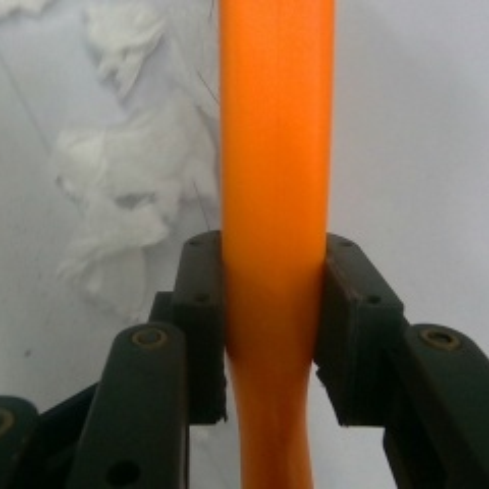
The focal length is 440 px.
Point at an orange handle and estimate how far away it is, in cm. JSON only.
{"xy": [274, 31], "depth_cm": 8.0}
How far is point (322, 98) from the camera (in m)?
0.084
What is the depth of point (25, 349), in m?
0.182
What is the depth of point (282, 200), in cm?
8.6
